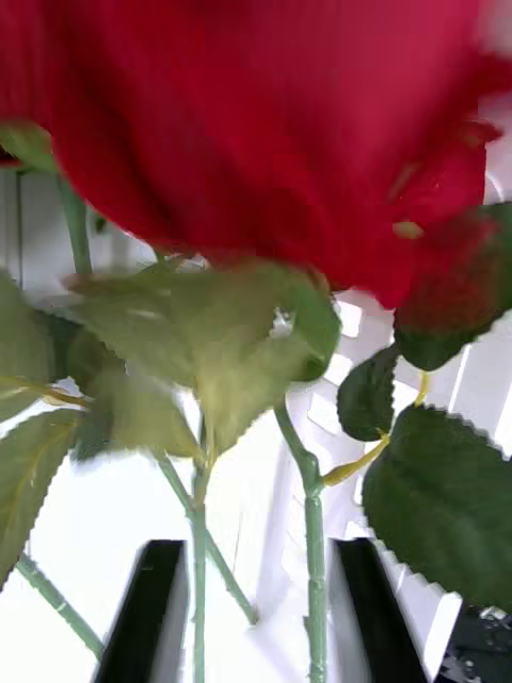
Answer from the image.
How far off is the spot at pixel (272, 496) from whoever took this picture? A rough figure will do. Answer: 10 in.
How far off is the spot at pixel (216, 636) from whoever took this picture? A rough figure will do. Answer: 10 in.
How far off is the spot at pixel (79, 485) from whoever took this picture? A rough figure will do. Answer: 7 in.
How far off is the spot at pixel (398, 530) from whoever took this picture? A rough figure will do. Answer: 4 in.
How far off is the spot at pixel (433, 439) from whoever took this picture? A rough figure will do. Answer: 4 in.
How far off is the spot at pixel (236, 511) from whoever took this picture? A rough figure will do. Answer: 9 in.
